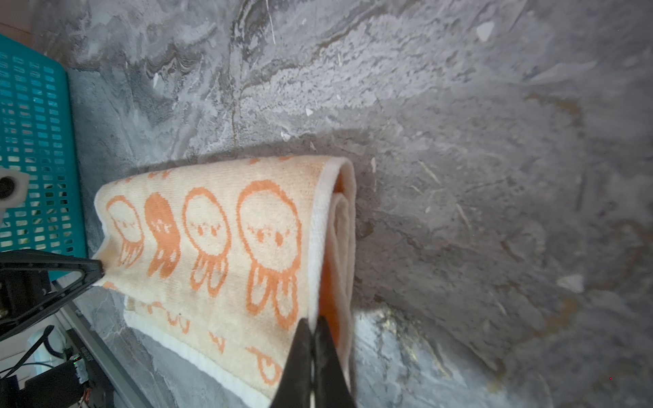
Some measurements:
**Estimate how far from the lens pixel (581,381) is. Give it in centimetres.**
7.6 centimetres

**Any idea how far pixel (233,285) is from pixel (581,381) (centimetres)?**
15.5 centimetres

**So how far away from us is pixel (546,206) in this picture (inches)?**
3.0 inches

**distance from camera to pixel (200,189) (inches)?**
5.7 inches

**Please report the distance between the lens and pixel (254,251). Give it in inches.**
5.1 inches

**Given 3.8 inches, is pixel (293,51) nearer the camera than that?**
No

